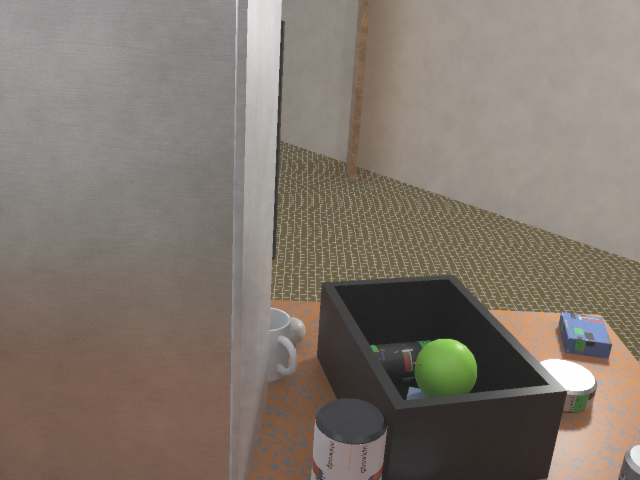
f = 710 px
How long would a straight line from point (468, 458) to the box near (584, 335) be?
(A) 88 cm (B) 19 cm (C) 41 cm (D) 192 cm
(C)
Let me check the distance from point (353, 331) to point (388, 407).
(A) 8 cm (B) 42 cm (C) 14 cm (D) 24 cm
(C)
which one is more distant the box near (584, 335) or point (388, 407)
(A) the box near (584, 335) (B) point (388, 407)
(A)
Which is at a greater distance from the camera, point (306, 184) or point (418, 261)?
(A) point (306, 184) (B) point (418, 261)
(A)
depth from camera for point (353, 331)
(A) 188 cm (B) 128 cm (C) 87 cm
(C)
